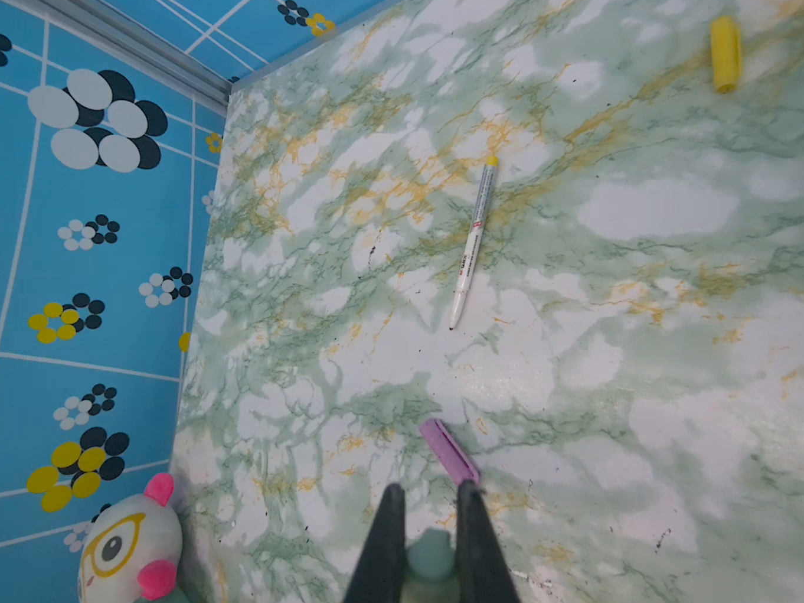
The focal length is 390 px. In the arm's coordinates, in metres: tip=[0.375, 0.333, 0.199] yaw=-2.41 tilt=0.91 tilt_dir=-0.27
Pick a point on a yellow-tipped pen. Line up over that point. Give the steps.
Yellow-tipped pen: at (474, 242)
Going straight down, the gripper lands at: (589, 435)
Offset right in the image ≈ -0.067 m
Offset up in the image ≈ 0.127 m
Image right, in the arm's axes = (cos(yaw), sin(yaw)) = (cos(-2.41), sin(-2.41)) = (-0.744, -0.668)
Image up, in the arm's axes = (-sin(yaw), cos(yaw)) = (0.668, -0.744)
Move = offset right × image right + offset up × image up = -0.067 × (-0.744, -0.668) + 0.127 × (0.668, -0.744) = (0.135, -0.050) m
Goal = tip + move = (0.375, 0.333) + (0.135, -0.050) = (0.510, 0.283) m
Distance to move = √(0.135² + (-0.050)²) = 0.144 m
Lined up before moving (within 0.02 m)? 0.144 ≥ 0.02, so no
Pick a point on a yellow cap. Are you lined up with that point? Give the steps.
Yellow cap: at (726, 54)
Going straight down, the gripper lands at: (589, 435)
Offset right in the image ≈ 0.099 m
Offset up in the image ≈ 0.200 m
Image right, in the arm's axes = (cos(yaw), sin(yaw)) = (cos(-2.41), sin(-2.41)) = (-0.744, -0.668)
Image up, in the arm's axes = (-sin(yaw), cos(yaw)) = (0.668, -0.744)
Move = offset right × image right + offset up × image up = 0.099 × (-0.744, -0.668) + 0.200 × (0.668, -0.744) = (0.060, -0.215) m
Goal = tip + move = (0.375, 0.333) + (0.060, -0.215) = (0.435, 0.118) m
Distance to move = √(0.060² + (-0.215)²) = 0.223 m
Lined up (within 0.02 m)? 0.223 ≥ 0.02, so no
